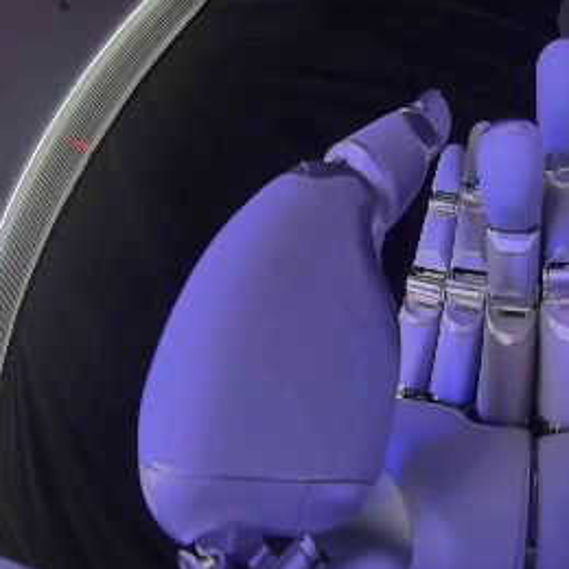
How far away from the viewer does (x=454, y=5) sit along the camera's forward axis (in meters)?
0.70

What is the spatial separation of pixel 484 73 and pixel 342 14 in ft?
1.67

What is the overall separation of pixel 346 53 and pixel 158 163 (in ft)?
2.12

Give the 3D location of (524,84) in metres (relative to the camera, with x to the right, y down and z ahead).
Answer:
(0.643, -0.439, 0.557)

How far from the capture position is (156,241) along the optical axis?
2.696ft

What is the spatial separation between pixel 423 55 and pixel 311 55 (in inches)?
13.60

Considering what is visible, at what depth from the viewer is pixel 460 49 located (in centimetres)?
65.0

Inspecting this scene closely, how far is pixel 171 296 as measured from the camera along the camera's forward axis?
759 mm

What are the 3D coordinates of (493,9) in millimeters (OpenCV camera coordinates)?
(655, -733, 638)

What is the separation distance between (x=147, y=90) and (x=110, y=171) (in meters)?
0.30

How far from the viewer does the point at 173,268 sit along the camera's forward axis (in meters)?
0.78

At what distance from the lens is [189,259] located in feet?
2.52

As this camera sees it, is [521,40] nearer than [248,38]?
Yes

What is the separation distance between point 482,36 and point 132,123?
1.24m

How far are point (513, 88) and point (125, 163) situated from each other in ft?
4.07

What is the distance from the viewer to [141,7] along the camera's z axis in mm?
959

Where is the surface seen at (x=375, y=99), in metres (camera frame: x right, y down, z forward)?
(0.227, -0.392, 0.700)

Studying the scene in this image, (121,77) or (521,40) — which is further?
(121,77)

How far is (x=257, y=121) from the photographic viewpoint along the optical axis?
80.9 cm

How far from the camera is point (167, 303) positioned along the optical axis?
0.76m
